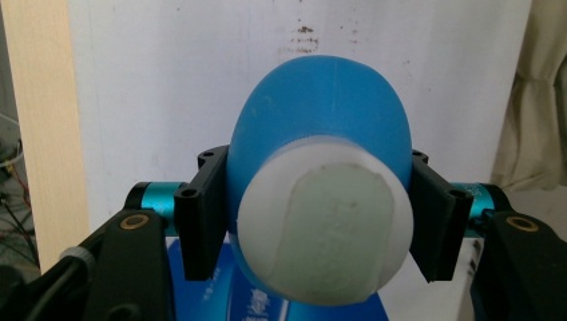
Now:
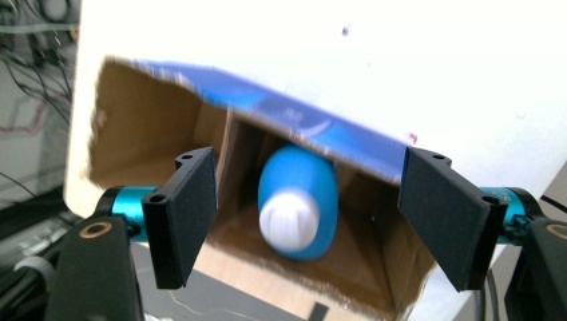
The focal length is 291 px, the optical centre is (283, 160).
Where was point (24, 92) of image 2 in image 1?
out of view
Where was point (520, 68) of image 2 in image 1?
hidden
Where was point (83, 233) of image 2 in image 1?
on the gripper
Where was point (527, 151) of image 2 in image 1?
hidden
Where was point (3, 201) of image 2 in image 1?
out of view
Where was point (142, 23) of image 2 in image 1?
[95, 212]
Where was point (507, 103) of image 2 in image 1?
hidden
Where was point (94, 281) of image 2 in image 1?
on the gripper
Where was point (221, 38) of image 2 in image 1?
hidden
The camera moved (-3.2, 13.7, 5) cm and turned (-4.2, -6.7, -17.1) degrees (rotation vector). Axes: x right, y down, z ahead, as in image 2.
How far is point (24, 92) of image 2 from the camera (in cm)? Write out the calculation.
In image 1: out of view, so can't triangulate
Estimated depth ≈ 108.1 cm
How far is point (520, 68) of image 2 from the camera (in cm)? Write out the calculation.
In image 1: hidden, so can't triangulate
Estimated depth ≈ 28.3 cm
